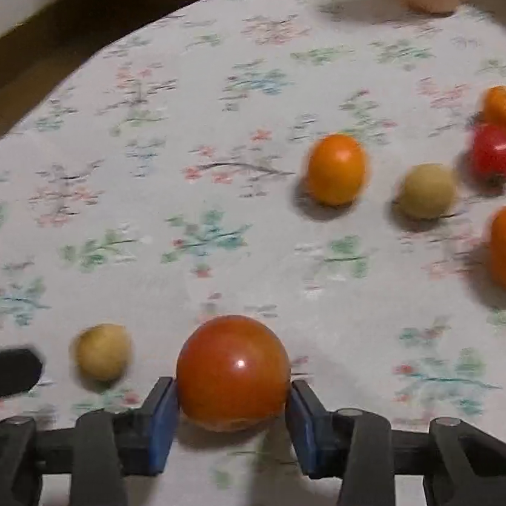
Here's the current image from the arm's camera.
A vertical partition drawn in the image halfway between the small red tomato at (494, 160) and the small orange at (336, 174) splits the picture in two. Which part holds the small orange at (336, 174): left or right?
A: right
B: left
B
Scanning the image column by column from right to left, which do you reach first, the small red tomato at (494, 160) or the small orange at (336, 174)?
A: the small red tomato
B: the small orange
A
